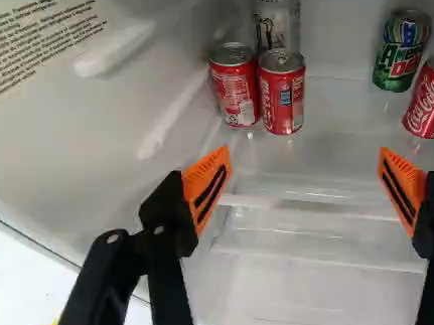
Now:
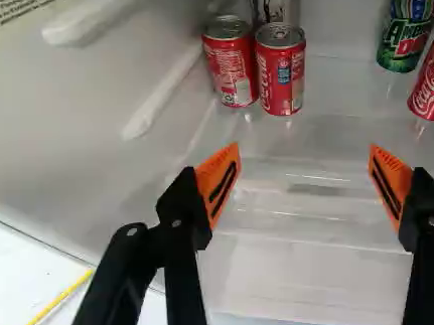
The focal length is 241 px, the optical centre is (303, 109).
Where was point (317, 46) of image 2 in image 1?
[316, 69]
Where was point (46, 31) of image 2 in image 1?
[79, 65]
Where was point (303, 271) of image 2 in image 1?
[304, 291]
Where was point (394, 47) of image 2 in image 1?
[388, 69]
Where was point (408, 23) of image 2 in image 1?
[400, 47]
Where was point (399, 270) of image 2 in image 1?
[403, 289]
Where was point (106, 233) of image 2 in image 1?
hidden
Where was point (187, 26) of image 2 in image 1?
[195, 53]
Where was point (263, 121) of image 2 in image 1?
[265, 140]
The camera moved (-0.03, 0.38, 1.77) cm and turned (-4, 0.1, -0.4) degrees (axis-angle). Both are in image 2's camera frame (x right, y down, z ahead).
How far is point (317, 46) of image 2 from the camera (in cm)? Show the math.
Same point in image 1: (316, 69)
Lens distortion: small
With the camera's turn undone = (316, 69) rotated by (4, -0.1, 0.4) degrees = (316, 52)
Parallax in y = 52 − 46 = 6 px, too small to triangulate
Depth ≈ 41.8 cm
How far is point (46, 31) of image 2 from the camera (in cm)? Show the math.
Same point in image 1: (79, 65)
Lens distortion: too large to triangulate
Depth ≈ 12.3 cm
